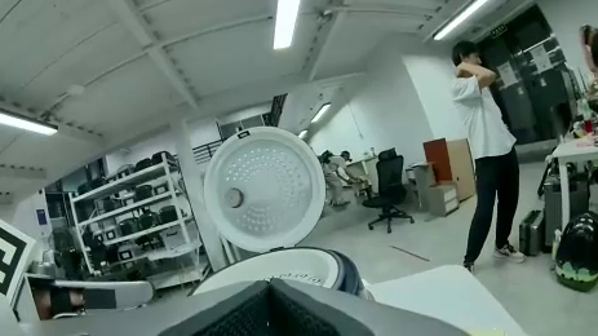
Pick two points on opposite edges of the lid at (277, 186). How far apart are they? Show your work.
Physical size ≈ 26.5 cm
Edge pixels: (206, 200), (324, 177)
Size in pixels = √((324 - 206)² + (200 - 177)²) = 120 px
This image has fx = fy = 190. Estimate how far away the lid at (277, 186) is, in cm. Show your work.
Distance from the camera = focal length × physical size / size in pixels = 190 × 26.5 / 120 = 42.0 cm
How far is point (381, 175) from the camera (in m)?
2.803
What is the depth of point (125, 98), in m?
2.327
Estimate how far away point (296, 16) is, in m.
1.427
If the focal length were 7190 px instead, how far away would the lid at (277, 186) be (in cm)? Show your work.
Distance from the camera = focal length × physical size / size in pixels = 7190 × 26.5 / 120 = 1587.8 cm
